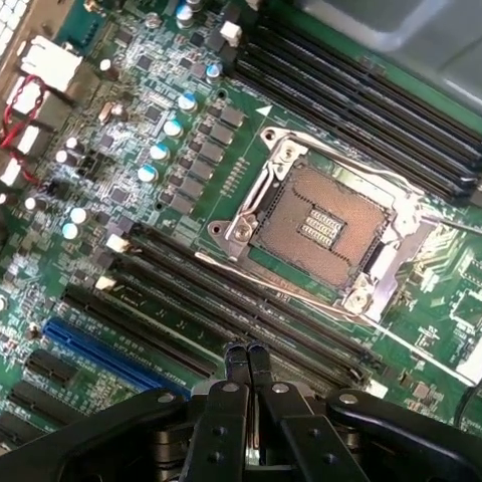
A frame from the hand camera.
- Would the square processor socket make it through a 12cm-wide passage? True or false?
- true
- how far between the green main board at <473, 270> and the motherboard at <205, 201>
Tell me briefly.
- Somewhere around 14.5cm.
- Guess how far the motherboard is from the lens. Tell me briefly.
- 20.7cm, roughly.
